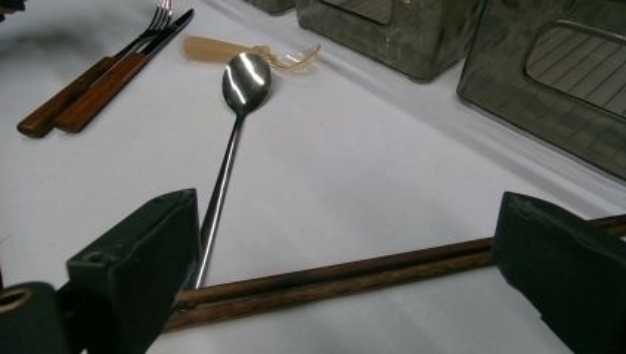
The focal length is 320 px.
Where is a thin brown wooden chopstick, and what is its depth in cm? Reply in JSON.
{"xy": [216, 304], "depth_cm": 13.9}
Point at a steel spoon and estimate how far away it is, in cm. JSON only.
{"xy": [247, 80], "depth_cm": 23.0}
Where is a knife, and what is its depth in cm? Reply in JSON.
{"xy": [77, 115], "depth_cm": 22.7}
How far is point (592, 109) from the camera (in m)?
0.151
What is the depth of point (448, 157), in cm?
18.1
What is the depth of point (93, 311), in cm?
5.6
